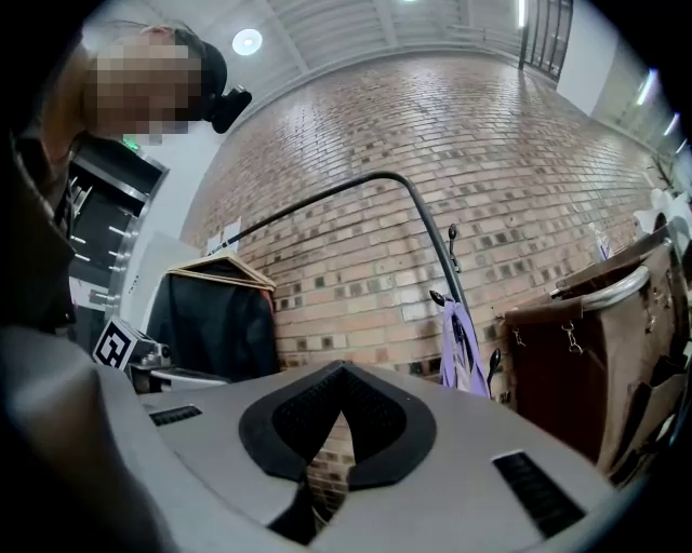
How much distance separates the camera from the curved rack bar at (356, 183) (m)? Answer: 0.495 meters
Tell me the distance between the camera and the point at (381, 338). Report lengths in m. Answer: 0.550 meters
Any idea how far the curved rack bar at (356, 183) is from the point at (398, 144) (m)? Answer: 0.606 meters
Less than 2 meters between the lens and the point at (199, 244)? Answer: yep
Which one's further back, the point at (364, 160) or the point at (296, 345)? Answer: the point at (364, 160)
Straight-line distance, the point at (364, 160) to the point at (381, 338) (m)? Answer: 0.917 meters
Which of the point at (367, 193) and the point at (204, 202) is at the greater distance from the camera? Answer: the point at (204, 202)
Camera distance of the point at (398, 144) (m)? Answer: 0.777 meters
